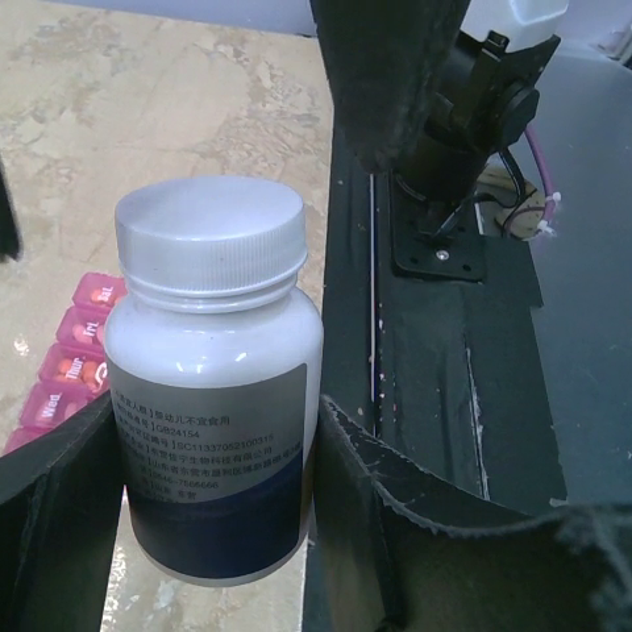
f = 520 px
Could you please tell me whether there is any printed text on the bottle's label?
Yes, the label has printed text on it.
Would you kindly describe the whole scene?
In the foreground, a white lidded bottle with a grey and dark blue label sits between the dark jaws of a gripper. Behind it on the left is a beige marbled surface with a translucent pink pill organizer marked with days of the week and holding orange pieces. On the right is a dark surface with a black and white mechanical device mounted on it, with some cables nearby.
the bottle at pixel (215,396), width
1.8 inches.
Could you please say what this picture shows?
A robot gripper's dark jaws are around a white bottle with a grey and navy label, above a beige marbled surface with a pink pill organizer on it.
